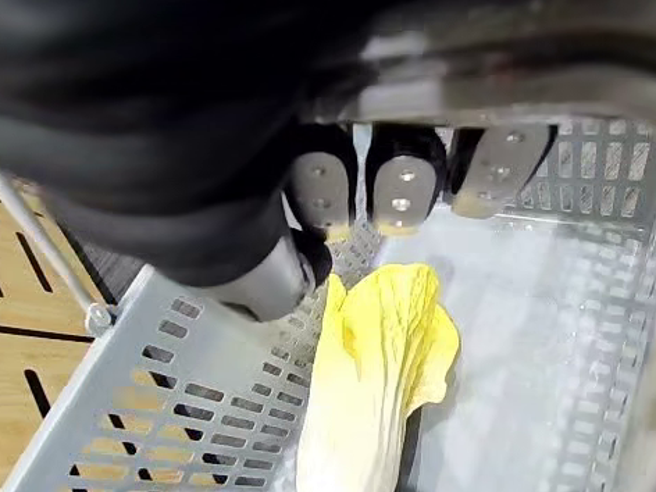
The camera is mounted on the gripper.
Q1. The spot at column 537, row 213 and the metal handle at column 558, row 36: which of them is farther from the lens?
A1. The spot at column 537, row 213 is more distant.

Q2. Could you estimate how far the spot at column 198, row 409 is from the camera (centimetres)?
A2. The spot at column 198, row 409 sits about 27.0 centimetres away.

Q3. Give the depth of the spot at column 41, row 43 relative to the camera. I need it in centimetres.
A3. Approximately 4.4 centimetres.

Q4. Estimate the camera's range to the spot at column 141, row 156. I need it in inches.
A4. It's 2.2 inches away.

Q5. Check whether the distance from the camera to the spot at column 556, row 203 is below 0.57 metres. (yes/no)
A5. Yes

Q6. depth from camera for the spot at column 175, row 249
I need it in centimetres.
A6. Roughly 7.1 centimetres.

